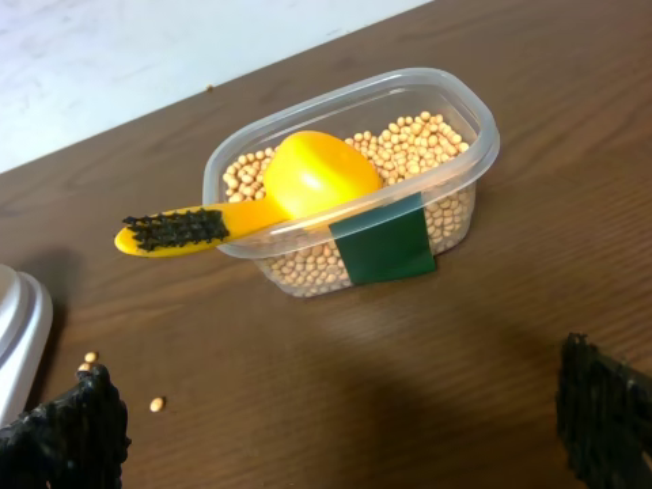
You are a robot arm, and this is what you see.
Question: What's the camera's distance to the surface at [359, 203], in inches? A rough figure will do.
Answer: Around 8 in.

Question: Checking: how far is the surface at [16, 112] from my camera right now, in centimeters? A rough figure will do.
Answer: Estimated at 52 cm.

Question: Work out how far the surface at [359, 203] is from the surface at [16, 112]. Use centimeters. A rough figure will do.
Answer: approx 52 cm

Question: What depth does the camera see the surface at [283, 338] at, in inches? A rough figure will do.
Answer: Roughly 10 in from the viewpoint.

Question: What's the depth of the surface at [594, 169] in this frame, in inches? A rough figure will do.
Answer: Roughly 11 in.

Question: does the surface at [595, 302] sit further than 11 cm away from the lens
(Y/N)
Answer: Y

